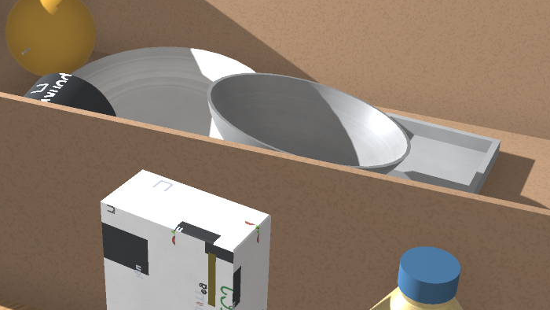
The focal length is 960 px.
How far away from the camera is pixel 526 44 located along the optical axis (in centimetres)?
89.1

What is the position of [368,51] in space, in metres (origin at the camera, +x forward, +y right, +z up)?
(0.948, 0.093, 0.102)

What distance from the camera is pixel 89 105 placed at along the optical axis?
733 mm

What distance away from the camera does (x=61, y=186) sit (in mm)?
629

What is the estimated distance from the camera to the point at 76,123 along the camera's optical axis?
0.599 meters

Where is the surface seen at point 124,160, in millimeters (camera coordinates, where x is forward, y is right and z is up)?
(601, -94, -4)

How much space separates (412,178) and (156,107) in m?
0.235

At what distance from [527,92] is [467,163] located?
98 mm

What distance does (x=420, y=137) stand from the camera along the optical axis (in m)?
0.918

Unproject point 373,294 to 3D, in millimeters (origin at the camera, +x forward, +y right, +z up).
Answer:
(586, 60, -85)

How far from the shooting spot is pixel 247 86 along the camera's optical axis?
2.645 ft

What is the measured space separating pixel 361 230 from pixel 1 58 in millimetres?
499

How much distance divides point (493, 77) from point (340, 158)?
208 millimetres

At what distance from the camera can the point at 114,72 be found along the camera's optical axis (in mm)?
887

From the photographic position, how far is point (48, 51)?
84.2cm

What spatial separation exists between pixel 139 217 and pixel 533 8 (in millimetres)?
508

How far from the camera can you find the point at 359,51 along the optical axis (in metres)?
0.951
